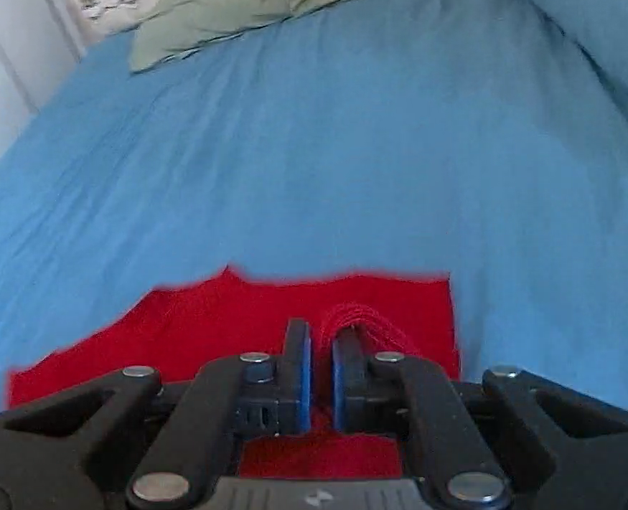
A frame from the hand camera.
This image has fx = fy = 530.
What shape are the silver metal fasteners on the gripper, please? The silver metal fasteners are round.
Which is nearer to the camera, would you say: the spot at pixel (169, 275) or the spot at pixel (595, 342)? spot at pixel (595, 342)
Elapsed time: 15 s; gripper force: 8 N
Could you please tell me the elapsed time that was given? 15 s
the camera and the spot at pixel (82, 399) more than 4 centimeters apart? Yes
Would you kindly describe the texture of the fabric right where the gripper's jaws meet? It has a ribbed, knitted-looking texture with fine lines.
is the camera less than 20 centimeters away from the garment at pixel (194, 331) No
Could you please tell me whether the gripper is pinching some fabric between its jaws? Yes, the gripper is holding a fold of fabric between its jaws.
